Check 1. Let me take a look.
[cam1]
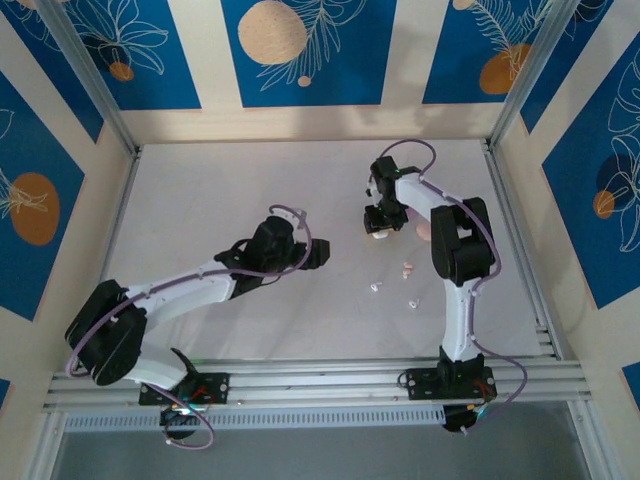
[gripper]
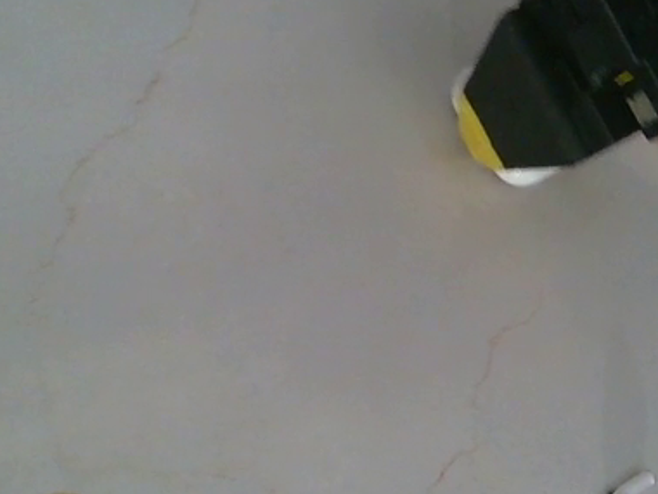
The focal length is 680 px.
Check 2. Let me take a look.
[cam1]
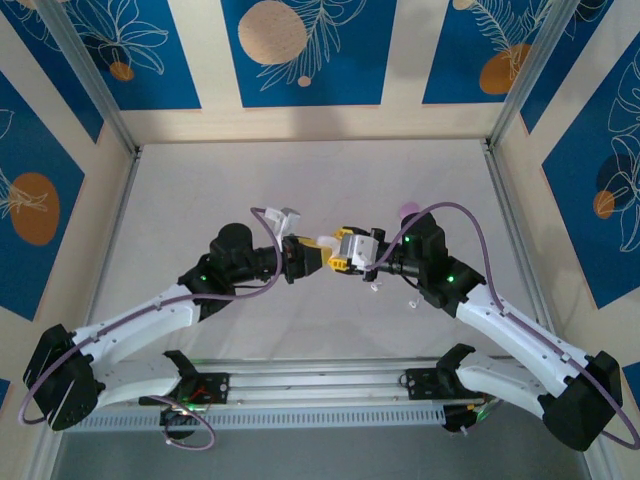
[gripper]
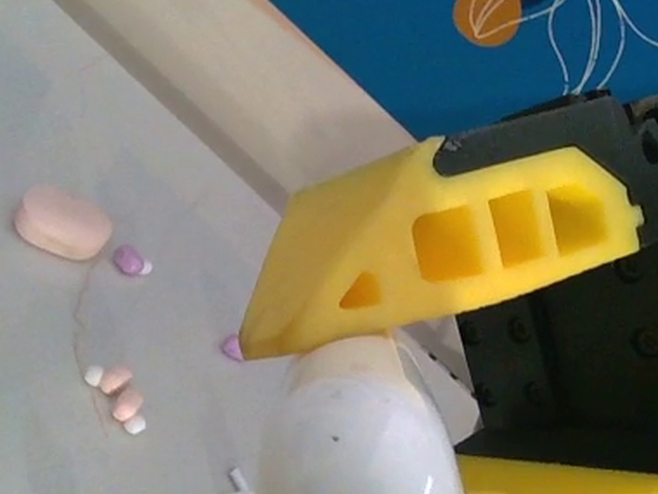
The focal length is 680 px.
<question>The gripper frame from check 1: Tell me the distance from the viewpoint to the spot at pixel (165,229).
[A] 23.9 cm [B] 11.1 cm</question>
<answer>[A]</answer>
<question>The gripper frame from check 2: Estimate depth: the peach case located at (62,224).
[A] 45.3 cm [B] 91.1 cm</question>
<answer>[A]</answer>
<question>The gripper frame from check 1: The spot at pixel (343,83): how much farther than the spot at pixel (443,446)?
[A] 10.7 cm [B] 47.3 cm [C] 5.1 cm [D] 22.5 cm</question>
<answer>[C]</answer>
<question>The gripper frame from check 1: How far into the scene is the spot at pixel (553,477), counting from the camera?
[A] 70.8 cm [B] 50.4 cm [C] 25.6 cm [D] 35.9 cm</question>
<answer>[C]</answer>
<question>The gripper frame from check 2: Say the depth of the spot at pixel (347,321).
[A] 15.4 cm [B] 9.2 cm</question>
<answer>[B]</answer>
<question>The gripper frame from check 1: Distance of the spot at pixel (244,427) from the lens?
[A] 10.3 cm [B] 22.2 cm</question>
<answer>[B]</answer>
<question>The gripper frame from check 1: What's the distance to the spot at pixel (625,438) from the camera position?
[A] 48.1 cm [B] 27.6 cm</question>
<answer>[B]</answer>
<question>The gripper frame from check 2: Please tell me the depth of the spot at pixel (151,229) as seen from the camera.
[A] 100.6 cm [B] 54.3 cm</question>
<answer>[B]</answer>
